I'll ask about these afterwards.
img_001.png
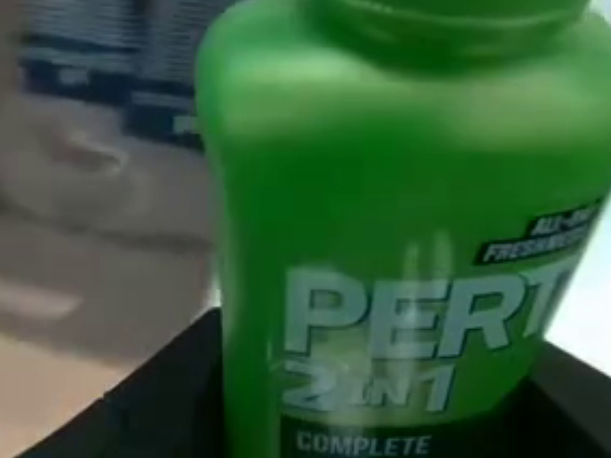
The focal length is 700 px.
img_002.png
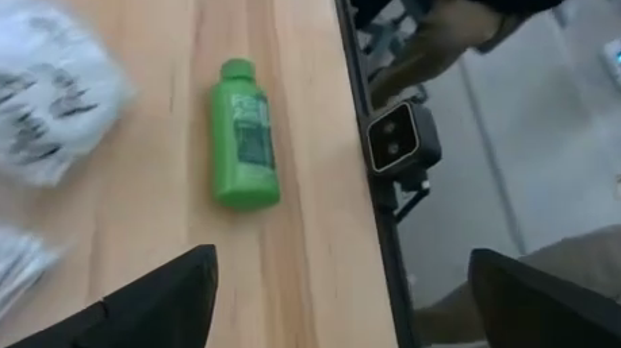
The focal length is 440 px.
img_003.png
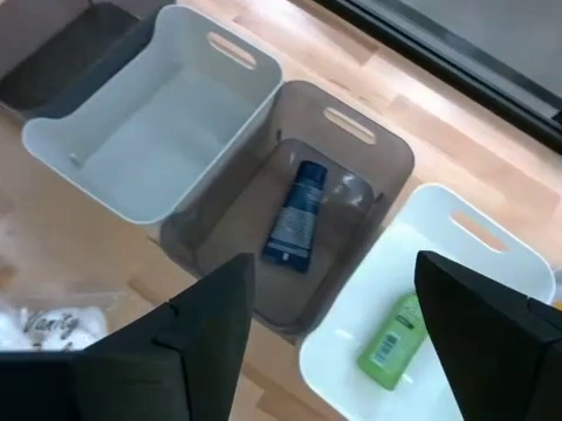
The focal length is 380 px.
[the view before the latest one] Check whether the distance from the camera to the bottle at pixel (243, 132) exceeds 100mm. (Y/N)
Y.

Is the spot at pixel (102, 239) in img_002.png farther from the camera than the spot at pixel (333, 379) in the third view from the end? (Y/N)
Y.

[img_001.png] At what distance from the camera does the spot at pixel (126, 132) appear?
243mm.

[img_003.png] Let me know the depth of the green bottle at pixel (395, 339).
318mm.

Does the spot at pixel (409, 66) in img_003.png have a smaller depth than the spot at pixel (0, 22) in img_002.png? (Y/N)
N.

